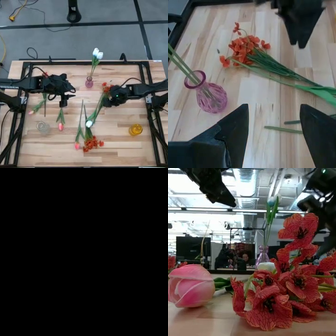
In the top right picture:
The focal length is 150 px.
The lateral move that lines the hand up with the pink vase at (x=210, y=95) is 0.106 m left.
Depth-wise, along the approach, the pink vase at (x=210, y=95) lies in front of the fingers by 0.166 m.
